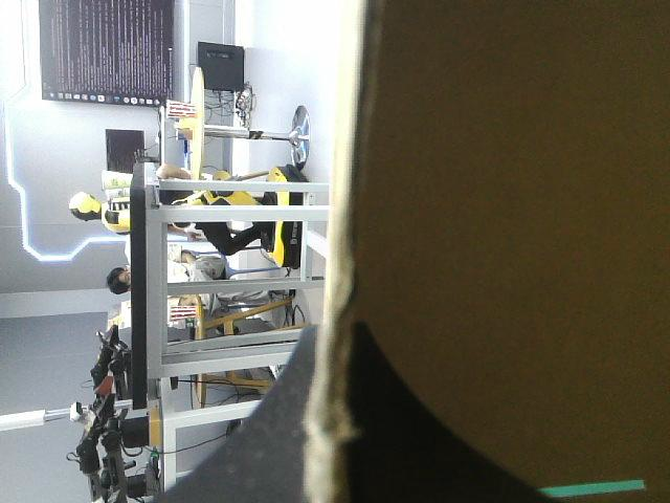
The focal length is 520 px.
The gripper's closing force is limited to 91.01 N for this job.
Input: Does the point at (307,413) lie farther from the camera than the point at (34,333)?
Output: No
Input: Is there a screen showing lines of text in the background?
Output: Yes, a dark screen with lines of text is in the background.
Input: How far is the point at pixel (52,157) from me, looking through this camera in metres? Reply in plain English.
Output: Depth: 4.47 m.
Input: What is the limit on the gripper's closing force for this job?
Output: 91.01 N
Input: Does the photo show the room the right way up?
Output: No, the room appears turned on its side.
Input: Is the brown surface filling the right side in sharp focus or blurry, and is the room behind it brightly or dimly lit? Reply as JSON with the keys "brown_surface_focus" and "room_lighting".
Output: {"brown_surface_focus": "blurry", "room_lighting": "bright"}
